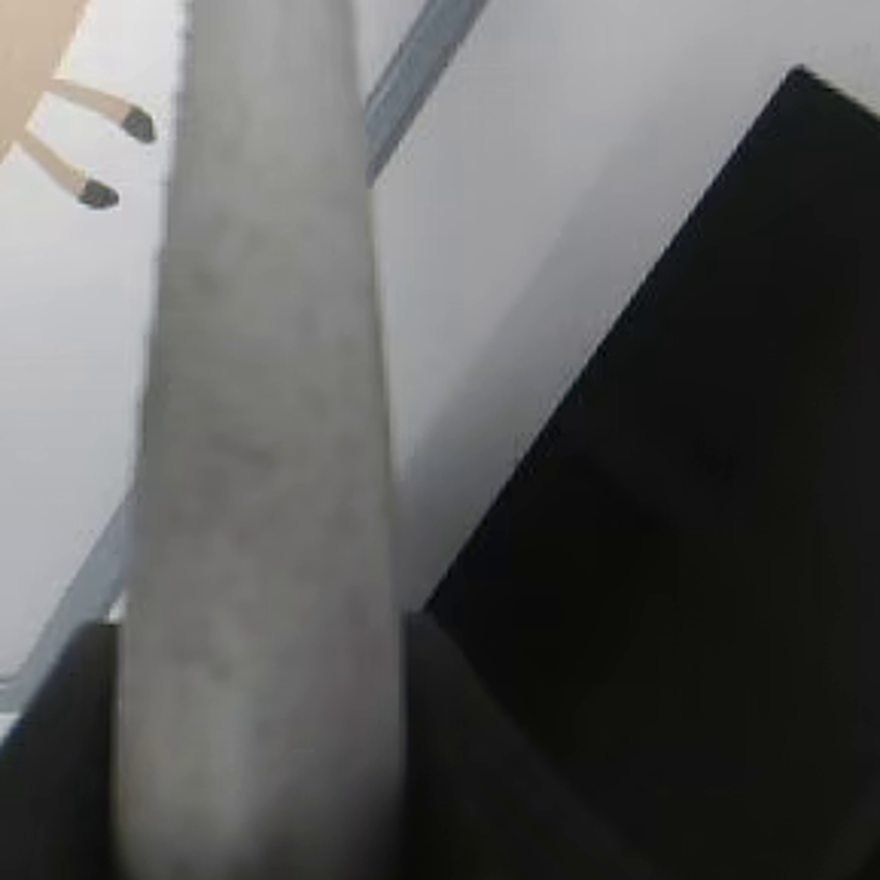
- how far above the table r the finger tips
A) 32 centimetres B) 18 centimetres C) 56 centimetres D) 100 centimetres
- B
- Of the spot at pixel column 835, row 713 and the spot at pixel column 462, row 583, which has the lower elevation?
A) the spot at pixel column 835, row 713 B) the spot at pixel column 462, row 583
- B
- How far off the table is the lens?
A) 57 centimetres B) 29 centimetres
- B
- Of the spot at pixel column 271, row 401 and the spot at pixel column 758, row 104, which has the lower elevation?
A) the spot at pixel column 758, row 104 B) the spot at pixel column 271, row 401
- A
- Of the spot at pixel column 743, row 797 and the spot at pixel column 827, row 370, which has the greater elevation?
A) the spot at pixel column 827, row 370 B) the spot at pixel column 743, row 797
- B
